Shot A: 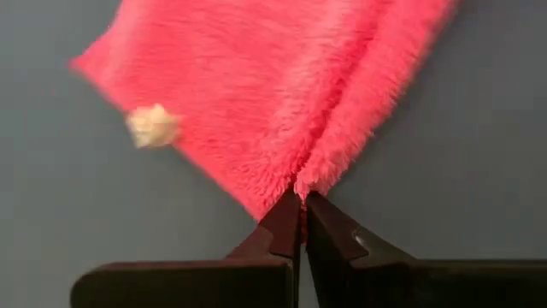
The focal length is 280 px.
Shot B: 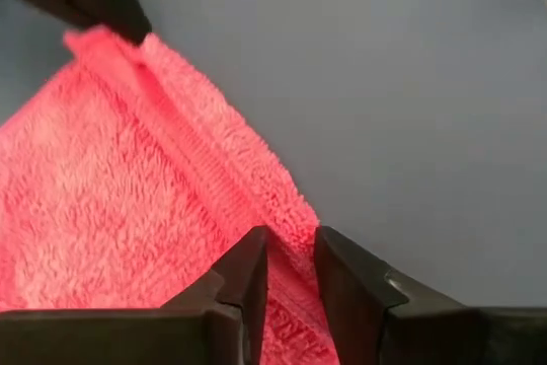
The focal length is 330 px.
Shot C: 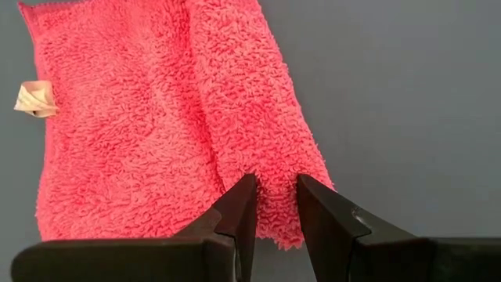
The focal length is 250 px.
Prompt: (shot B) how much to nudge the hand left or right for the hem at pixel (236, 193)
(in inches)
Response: Left: 0.7 in

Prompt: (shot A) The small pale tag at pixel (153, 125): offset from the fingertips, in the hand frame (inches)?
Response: Left: 2.7 in / up: 1.0 in / forward: 1.2 in

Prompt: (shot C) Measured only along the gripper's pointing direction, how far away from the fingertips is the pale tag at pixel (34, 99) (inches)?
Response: 1.4 in

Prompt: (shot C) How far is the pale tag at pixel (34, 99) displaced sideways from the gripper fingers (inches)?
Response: Left: 5.0 in

